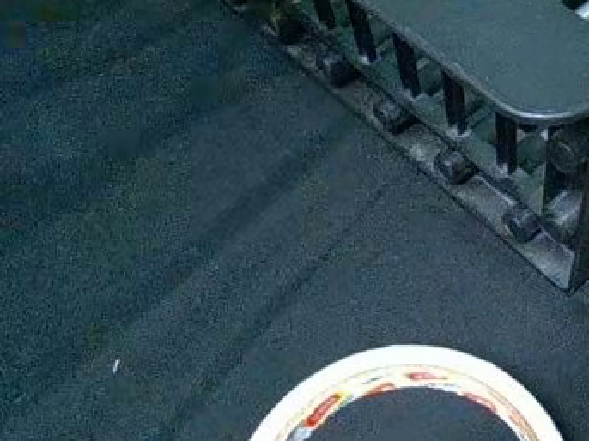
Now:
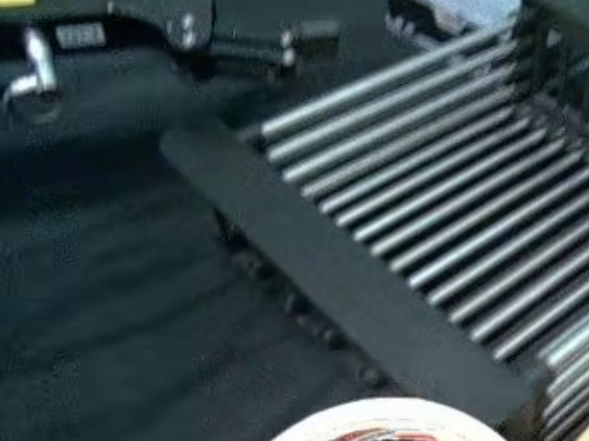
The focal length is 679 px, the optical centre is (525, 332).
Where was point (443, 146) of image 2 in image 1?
out of view
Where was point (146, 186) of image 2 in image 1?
out of view
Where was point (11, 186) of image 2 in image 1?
out of view
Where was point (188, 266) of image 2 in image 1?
out of view
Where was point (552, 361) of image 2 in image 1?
out of view
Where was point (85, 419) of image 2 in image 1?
[15, 184]
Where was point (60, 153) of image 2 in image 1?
out of view
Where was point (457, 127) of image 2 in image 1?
out of view
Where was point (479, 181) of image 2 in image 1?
out of view
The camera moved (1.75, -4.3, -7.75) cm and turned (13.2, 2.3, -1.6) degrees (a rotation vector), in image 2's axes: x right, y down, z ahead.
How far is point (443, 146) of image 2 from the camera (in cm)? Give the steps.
Match in image 1: out of view, so can't triangulate
Depth by eye ≈ 43.3 cm
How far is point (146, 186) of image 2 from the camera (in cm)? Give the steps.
Match in image 1: out of view, so can't triangulate
Depth by eye ≈ 41.6 cm
